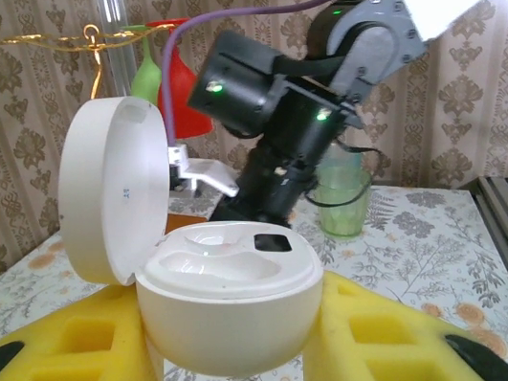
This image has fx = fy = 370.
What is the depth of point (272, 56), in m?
0.281
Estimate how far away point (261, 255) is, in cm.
7.7
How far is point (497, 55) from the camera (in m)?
0.611
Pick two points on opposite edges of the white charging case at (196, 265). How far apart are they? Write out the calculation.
Real size ≈ 5.8 cm
Edge pixels: (64, 147), (297, 354)
Apparent size = √((297 − 64)² + (354 − 147)²) = 312 px
